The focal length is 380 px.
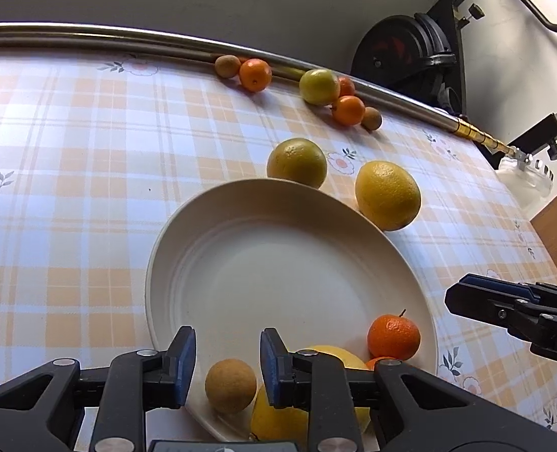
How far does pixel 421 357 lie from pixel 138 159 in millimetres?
252

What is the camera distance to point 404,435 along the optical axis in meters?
0.06

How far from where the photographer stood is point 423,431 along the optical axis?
2.48 inches

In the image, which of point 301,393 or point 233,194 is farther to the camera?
point 233,194

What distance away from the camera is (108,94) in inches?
11.81

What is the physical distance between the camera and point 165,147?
285 mm

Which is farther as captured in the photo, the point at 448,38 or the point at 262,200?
the point at 448,38

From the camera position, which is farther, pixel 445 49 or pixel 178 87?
pixel 445 49

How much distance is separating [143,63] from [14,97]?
146 mm

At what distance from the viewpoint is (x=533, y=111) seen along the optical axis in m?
1.04

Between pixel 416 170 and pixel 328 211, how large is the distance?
8.38 inches

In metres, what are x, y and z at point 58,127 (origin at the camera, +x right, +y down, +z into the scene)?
(-0.168, -0.080, 0.253)

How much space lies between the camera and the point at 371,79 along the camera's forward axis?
4.396ft

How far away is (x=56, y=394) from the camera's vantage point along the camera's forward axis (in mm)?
65

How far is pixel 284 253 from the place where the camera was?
26.2cm

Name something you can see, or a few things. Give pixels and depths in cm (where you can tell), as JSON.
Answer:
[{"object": "metal pole", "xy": [56, 34], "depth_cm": 30.7}, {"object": "cream plate", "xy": [284, 259], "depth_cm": 25.8}, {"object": "small brown kiwi", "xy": [230, 386], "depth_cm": 14.7}, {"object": "large yellow citrus", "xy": [387, 194], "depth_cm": 30.2}, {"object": "yellow lemon", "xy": [279, 416]}]

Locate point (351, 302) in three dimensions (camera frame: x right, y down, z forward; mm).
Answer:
(52, 53, 260)

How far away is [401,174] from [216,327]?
20.0 cm
